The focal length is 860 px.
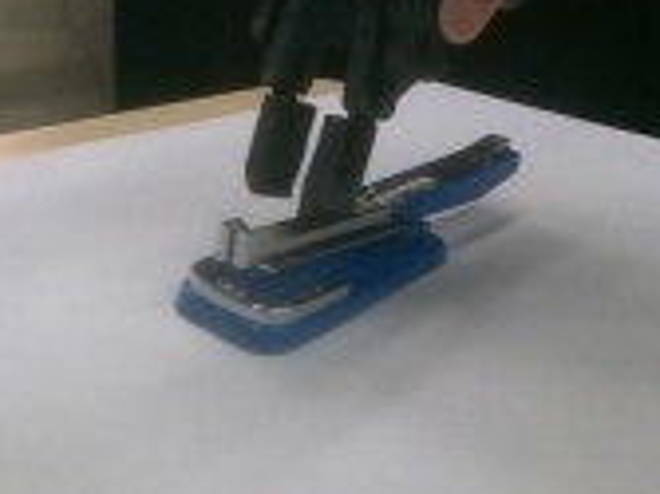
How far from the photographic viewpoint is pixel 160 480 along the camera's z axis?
9.77 inches

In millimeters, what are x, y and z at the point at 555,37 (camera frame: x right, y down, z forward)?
(218, -205, 875)

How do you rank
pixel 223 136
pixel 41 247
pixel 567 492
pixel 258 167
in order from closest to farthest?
pixel 567 492 < pixel 258 167 < pixel 41 247 < pixel 223 136

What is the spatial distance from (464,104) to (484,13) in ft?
1.221

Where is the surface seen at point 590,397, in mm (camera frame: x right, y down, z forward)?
(94, 55, 322)

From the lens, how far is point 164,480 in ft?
0.815

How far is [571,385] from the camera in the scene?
328 mm

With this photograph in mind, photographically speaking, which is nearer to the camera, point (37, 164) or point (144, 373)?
point (144, 373)

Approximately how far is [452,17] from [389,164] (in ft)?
0.733

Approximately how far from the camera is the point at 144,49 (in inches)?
62.03

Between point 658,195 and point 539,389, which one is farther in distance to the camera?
point 658,195

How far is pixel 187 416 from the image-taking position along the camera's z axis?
0.278 meters

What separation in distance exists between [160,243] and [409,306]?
119 millimetres

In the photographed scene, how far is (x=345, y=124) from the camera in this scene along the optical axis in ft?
1.097

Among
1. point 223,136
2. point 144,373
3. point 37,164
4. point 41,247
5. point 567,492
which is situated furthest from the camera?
point 223,136

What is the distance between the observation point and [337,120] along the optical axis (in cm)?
33.5

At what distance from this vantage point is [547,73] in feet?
2.904

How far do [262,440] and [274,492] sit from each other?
0.079ft

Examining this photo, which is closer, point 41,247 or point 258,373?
point 258,373

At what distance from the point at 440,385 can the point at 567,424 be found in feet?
0.146

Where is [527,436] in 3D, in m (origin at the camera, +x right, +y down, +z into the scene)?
(0.065, 0.063, 0.293)

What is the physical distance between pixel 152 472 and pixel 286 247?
0.383ft

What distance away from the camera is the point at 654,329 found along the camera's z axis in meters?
0.378
